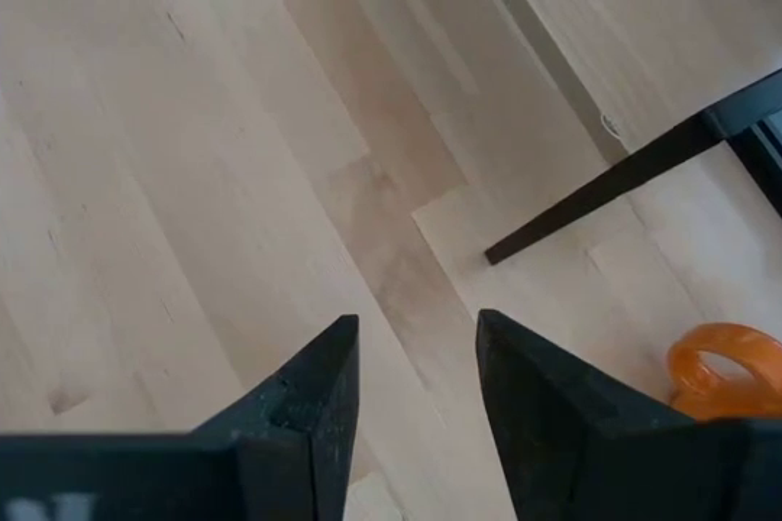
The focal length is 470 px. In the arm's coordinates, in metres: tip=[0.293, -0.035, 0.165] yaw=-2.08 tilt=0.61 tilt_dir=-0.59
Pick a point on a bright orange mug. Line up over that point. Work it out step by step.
Bright orange mug: at (779, 391)
Going straight down, the gripper lands at: (372, 365)
Error right in the picture ≈ 0.206 m
Error up in the picture ≈ -0.013 m
Picture right, in the arm's axes = (cos(yaw), sin(yaw)) = (cos(-2.08), sin(-2.08)) = (-0.487, -0.873)
Picture up, in the arm's axes = (-sin(yaw), cos(yaw)) = (0.873, -0.487)
Move = error right * picture right + error up * picture up = 0.206 * (-0.487, -0.873) + (-0.013) * (0.873, -0.487) = (-0.112, -0.174) m
New position = tip + move = (0.293, -0.035) + (-0.112, -0.174) = (0.181, -0.209) m
Length of the move = sqrt((-0.112)^2 + (-0.174)^2) = 0.207 m
Already lined up (within 0.02 m)? 0.207 >= 0.02, so no
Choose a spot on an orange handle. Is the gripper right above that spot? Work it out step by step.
Orange handle: at (730, 340)
Going straight down, the gripper lands at: (372, 365)
Error right in the picture ≈ 0.189 m
Error up in the picture ≈ 0.013 m
Picture right, in the arm's axes = (cos(yaw), sin(yaw)) = (cos(-2.08), sin(-2.08)) = (-0.487, -0.873)
Picture up, in the arm's axes = (-sin(yaw), cos(yaw)) = (0.873, -0.487)
Move = error right * picture right + error up * picture up = 0.189 * (-0.487, -0.873) + 0.013 * (0.873, -0.487) = (-0.081, -0.171) m
New position = tip + move = (0.293, -0.035) + (-0.081, -0.171) = (0.212, -0.206) m
Length of the move = sqrt((-0.081)^2 + (-0.171)^2) = 0.189 m
Lined up (within 0.02 m)? 0.189 >= 0.02, so no
